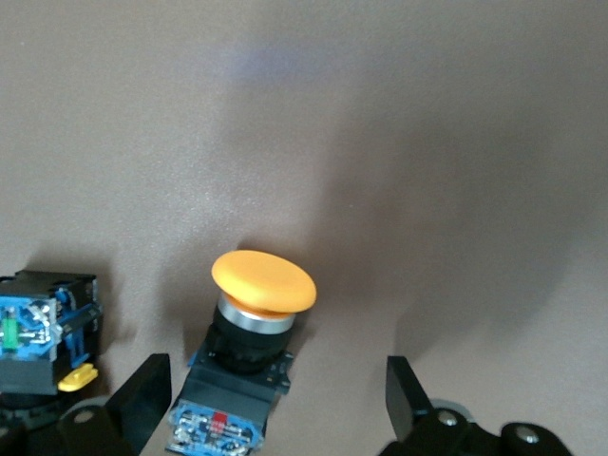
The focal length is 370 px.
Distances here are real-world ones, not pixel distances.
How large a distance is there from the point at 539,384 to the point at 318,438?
3.97 inches

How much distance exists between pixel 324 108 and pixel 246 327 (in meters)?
0.086

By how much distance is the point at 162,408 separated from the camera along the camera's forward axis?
141 millimetres

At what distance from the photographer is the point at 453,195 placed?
0.146m

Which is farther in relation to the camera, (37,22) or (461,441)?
(37,22)

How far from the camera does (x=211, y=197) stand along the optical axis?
0.484 ft

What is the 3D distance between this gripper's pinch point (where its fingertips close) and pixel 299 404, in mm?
20

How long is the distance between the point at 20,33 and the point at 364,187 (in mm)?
143

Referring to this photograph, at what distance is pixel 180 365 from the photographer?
16.0 centimetres

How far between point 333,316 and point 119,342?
0.094m

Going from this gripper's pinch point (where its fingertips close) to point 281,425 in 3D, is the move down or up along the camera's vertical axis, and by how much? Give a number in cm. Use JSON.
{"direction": "down", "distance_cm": 2.9}

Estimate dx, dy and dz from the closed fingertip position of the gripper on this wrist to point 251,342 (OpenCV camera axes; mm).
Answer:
(-8, -21, -37)

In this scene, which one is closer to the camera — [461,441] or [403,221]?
[461,441]

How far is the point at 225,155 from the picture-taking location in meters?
0.145

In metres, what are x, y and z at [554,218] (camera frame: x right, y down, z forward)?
(0.101, -0.004, 0.148)

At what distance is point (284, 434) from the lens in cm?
16.6

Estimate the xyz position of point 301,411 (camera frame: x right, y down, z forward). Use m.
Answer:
(-0.002, 0.082, 0.164)

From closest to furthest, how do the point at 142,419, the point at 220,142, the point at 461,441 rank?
the point at 461,441
the point at 142,419
the point at 220,142

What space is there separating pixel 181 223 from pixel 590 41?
0.171 metres

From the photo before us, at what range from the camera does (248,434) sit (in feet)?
0.442

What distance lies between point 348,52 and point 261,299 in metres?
0.096

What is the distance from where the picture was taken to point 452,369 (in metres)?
0.160

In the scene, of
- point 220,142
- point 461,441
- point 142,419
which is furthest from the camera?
point 220,142

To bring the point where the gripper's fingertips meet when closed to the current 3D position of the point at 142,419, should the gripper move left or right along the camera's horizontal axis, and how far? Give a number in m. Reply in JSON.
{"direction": "left", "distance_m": 0.045}

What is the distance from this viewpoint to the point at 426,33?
5.36 inches

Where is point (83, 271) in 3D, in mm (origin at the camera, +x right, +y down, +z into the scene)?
(-94, 18, 153)
